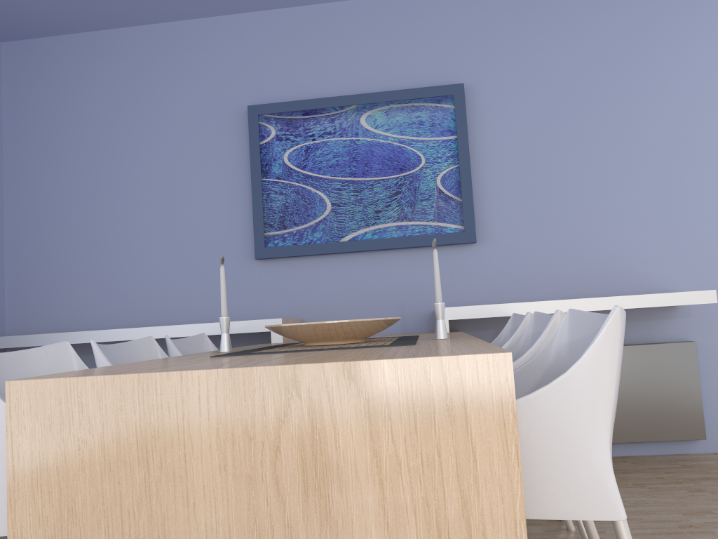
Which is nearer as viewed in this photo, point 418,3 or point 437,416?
point 437,416

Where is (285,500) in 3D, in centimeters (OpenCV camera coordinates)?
(-14, 43, 117)

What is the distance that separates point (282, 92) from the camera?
369 centimetres

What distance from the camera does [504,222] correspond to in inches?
137

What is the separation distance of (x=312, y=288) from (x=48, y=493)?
240 cm

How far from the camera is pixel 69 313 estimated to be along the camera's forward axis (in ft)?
12.2

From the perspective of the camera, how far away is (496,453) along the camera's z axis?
1132mm

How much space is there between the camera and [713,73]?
341 cm

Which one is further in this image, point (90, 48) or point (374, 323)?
point (90, 48)

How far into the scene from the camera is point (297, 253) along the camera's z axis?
11.6 feet

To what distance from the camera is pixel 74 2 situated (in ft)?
11.5

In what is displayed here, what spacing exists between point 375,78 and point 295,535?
2.95m

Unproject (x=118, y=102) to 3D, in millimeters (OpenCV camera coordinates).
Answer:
(-1473, -1018, 3802)

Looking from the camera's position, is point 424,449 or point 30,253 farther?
point 30,253

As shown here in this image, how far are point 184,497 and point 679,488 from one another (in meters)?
2.32

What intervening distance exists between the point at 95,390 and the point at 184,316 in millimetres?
2469

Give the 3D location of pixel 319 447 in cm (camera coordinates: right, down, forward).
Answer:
(-7, 33, 117)

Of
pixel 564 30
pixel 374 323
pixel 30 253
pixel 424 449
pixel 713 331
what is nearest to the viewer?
pixel 424 449

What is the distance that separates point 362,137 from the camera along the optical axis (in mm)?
3538

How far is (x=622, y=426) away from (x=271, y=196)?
2.28 m

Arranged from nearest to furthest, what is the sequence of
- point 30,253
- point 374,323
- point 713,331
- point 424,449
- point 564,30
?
point 424,449 → point 374,323 → point 713,331 → point 564,30 → point 30,253

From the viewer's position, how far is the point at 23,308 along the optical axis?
3.77 meters

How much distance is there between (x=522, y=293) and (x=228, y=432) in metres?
2.53
